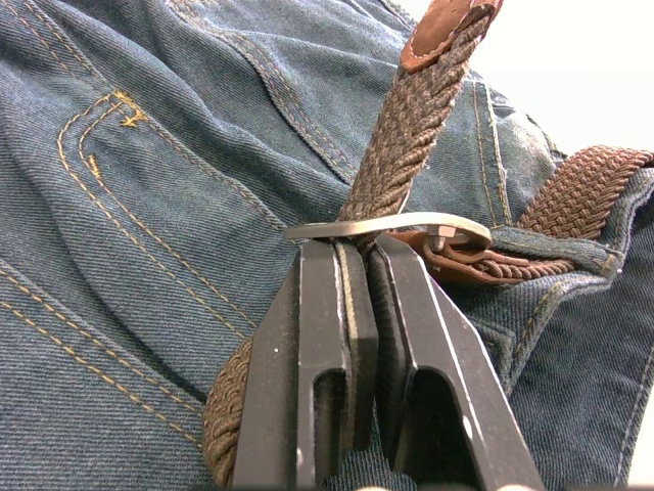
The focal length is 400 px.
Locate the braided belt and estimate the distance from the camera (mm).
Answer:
(409, 123), 87 mm

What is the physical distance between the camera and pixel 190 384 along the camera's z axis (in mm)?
116

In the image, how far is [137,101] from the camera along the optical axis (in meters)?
0.168

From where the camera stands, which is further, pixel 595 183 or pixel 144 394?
pixel 595 183

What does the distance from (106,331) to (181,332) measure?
0.021m

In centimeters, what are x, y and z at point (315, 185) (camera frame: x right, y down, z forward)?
(-0.4, -2.4, 16.3)

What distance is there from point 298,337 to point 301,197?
103 mm

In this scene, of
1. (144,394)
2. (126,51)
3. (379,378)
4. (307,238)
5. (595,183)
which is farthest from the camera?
(126,51)

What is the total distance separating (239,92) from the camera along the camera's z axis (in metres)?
0.198

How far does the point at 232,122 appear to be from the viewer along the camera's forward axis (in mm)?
184

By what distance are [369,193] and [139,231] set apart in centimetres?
8.6

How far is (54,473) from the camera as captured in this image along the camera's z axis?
99 millimetres

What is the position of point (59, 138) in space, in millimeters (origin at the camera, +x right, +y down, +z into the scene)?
(-96, -39, 146)

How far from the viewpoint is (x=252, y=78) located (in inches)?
8.08

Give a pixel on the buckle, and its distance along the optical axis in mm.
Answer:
(393,225), 80 mm

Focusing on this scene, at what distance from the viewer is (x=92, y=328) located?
0.118 meters

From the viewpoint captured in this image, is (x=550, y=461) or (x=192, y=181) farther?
(x=192, y=181)

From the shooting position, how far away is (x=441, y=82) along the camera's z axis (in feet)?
0.274

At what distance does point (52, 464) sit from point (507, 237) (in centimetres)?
14.6
